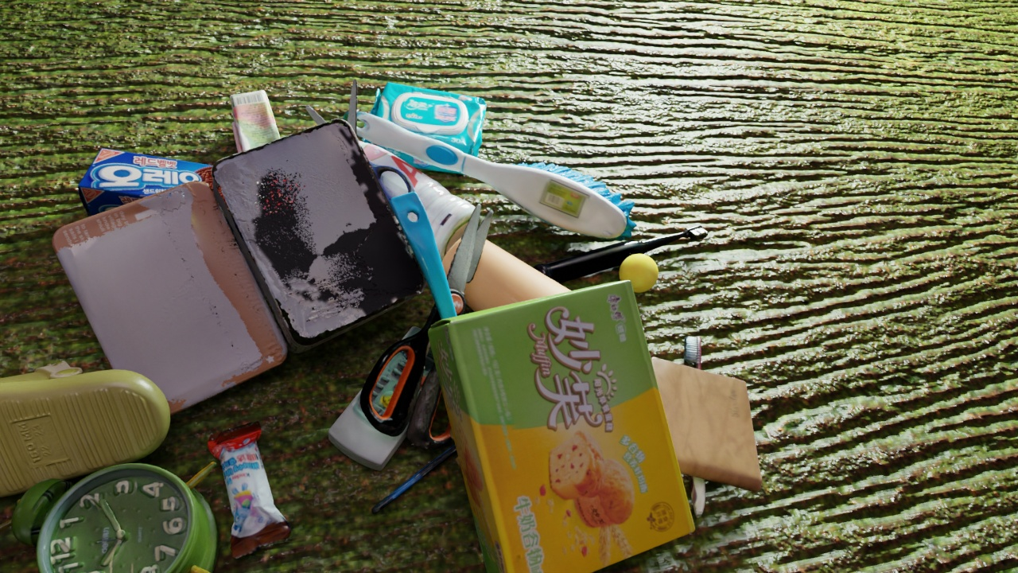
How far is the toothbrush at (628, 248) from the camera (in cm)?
78.0
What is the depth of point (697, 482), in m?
0.671
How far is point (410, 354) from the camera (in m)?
0.622
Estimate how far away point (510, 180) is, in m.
0.739
